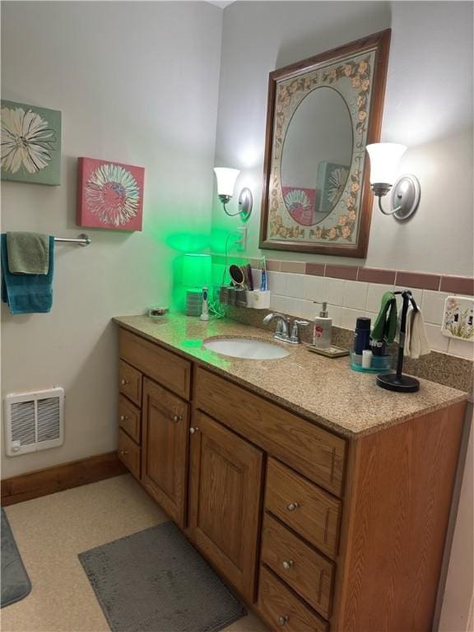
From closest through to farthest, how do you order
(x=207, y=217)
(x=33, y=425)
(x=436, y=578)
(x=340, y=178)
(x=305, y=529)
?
(x=305, y=529), (x=436, y=578), (x=340, y=178), (x=33, y=425), (x=207, y=217)

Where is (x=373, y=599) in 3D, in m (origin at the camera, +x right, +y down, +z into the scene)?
(0.38, 0.79, 1.24)

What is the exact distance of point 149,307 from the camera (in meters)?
2.36

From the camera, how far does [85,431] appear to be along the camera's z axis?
229 centimetres

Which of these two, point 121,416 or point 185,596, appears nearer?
point 185,596

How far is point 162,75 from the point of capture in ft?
7.27

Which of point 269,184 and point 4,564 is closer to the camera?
point 4,564

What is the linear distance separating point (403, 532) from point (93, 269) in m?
1.70

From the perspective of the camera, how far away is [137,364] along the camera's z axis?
82.2 inches

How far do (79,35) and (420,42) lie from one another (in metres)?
1.44

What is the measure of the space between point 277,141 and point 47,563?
6.69ft

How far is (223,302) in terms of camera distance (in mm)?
2297

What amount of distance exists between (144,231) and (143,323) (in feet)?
1.61

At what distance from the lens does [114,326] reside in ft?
7.50

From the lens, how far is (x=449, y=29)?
1.41 m

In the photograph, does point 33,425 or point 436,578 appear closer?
point 436,578

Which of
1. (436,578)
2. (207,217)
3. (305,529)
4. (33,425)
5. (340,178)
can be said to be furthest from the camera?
(207,217)

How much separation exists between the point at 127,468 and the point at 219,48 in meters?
2.29

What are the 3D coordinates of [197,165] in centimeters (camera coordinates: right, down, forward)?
(-22, -82, 241)

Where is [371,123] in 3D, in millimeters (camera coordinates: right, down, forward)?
(498, -715, 1645)

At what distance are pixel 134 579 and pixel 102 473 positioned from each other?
2.44 feet

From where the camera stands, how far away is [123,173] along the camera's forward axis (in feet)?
7.00

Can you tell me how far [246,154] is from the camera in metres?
2.26
